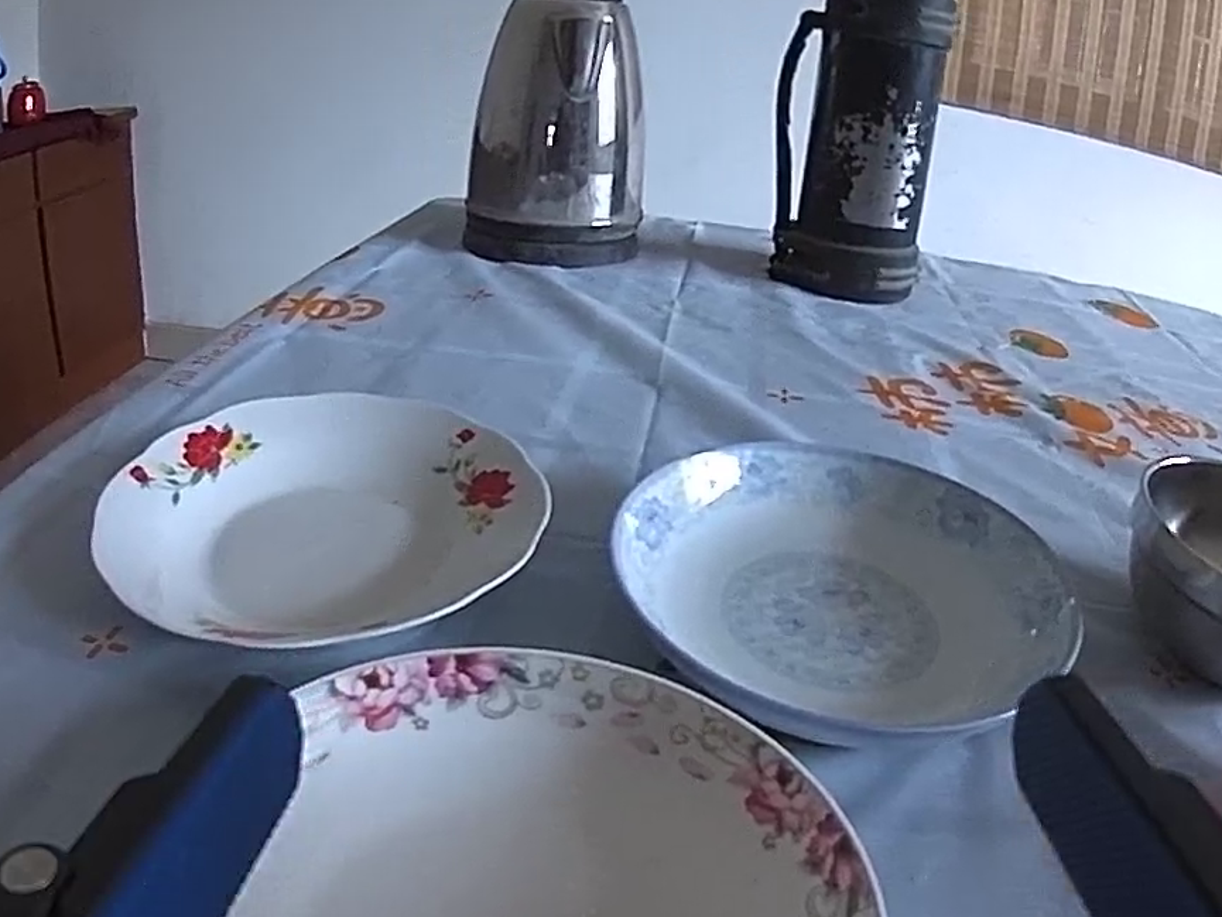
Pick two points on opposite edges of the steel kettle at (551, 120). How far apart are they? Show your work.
True size ~ 14.4 cm
Edge pixels: (473, 120), (642, 120)
Size in pixels = 642 - 473 = 169 px
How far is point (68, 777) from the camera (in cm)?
20.2
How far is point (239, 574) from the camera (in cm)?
29.7
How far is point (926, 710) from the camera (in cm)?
26.9
